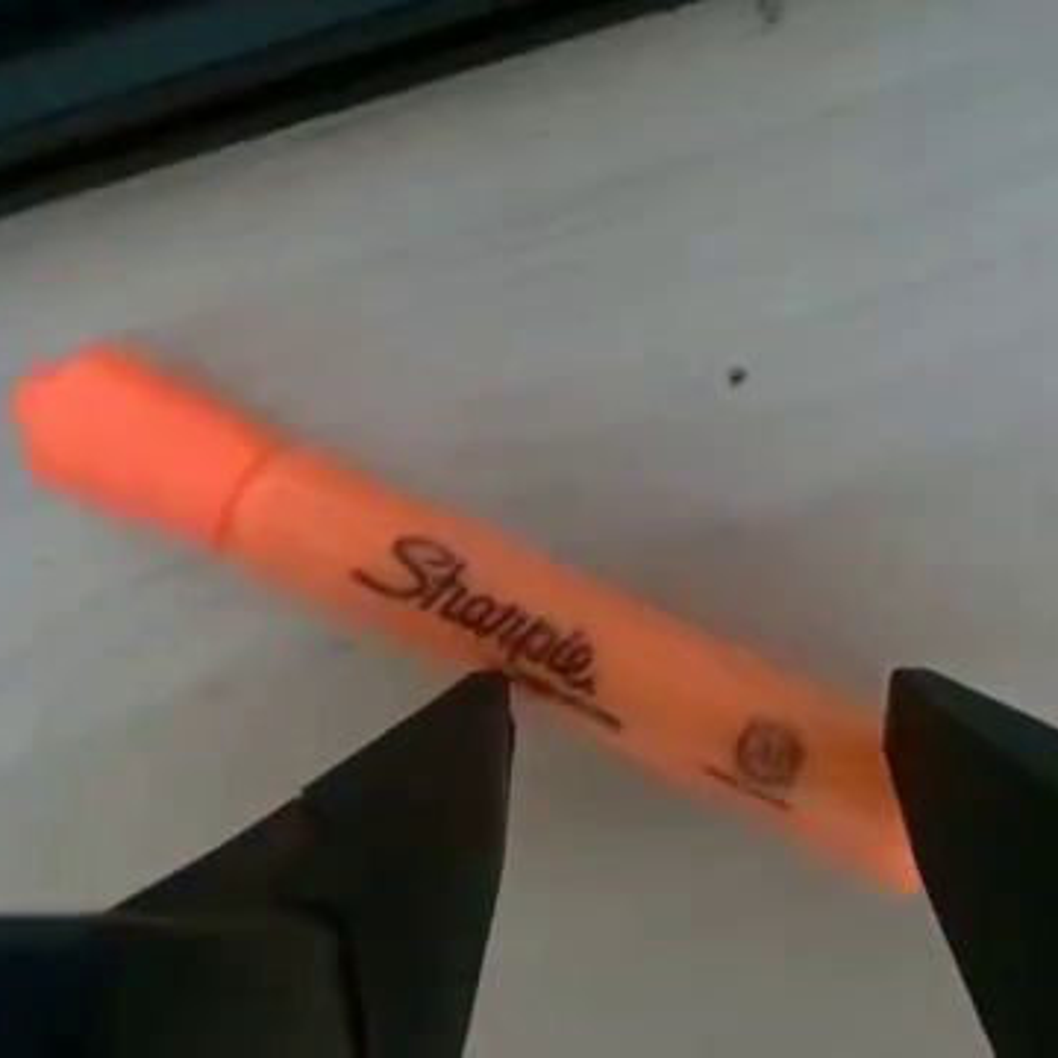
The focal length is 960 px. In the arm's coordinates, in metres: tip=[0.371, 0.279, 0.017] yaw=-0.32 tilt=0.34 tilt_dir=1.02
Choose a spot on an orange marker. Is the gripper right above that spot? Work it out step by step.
Orange marker: at (454, 606)
Going straight down, the gripper lands at: (692, 706)
Error right in the picture ≈ -0.027 m
Error up in the picture ≈ 0.012 m
Picture right, in the arm's axes = (cos(yaw), sin(yaw)) = (cos(-0.32), sin(-0.32)) = (0.949, -0.315)
Picture up, in the arm's axes = (-sin(yaw), cos(yaw)) = (0.315, 0.949)
Move = error right × picture right + error up × picture up = -0.027 × (0.949, -0.315) + 0.012 × (0.315, 0.949) = (-0.022, 0.020) m
Goal = tip + move = (0.371, 0.279) + (-0.022, 0.020) = (0.349, 0.299) m
Length of the move = √((-0.022)² + 0.020²) = 0.030 m
Lined up (within 0.02 m)? 0.030 ≥ 0.02, so no
